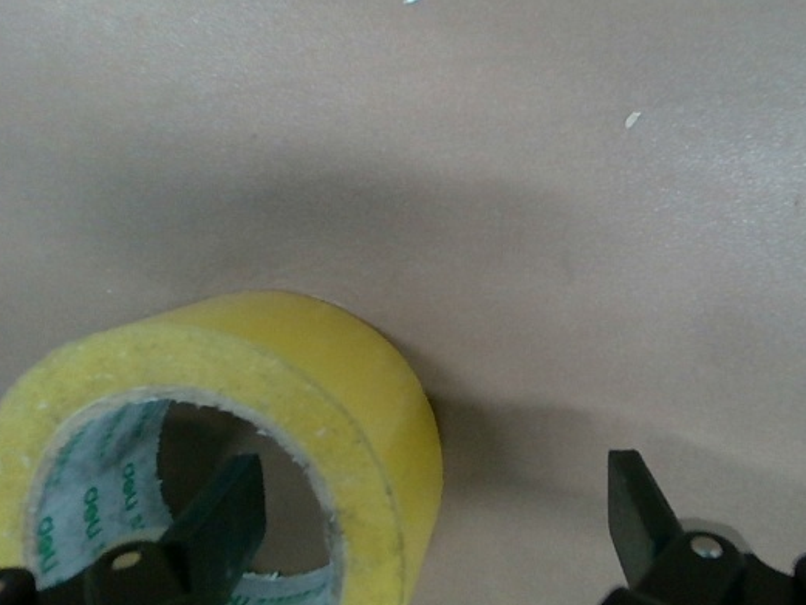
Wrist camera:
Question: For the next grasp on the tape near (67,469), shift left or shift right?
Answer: left

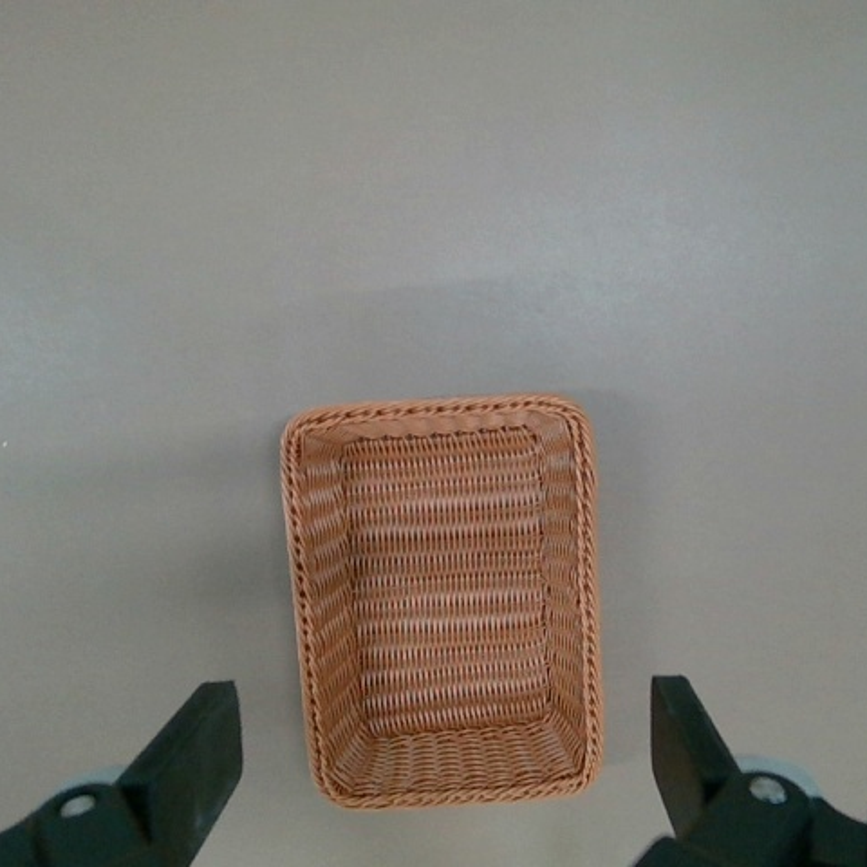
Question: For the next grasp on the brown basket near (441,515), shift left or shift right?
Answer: left

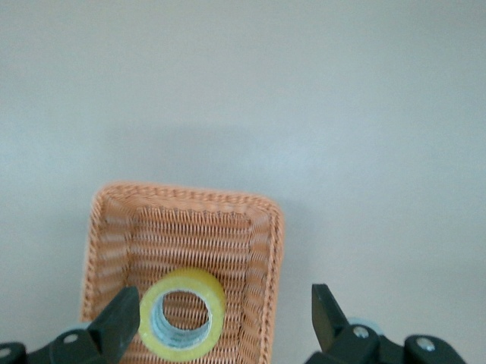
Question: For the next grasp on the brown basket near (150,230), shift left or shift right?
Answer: left

